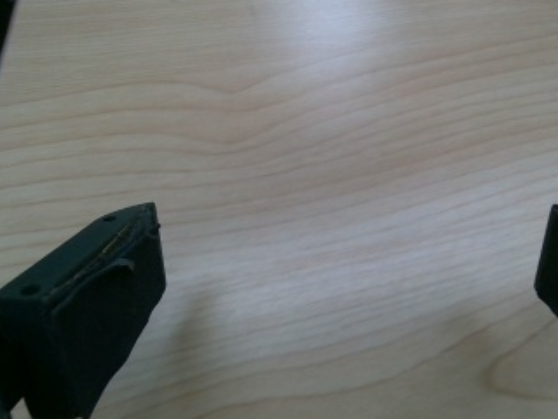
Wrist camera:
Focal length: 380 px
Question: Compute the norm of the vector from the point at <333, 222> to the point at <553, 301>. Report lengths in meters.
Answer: Roughly 0.062 m.

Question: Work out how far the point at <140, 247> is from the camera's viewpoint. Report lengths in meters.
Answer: Roughly 0.080 m.

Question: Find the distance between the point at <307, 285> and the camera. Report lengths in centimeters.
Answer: Roughly 11.1 cm.

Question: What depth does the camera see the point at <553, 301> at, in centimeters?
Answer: Roughly 8.0 cm.

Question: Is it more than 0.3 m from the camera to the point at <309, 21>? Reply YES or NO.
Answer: NO.

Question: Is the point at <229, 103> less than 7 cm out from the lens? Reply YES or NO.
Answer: NO.

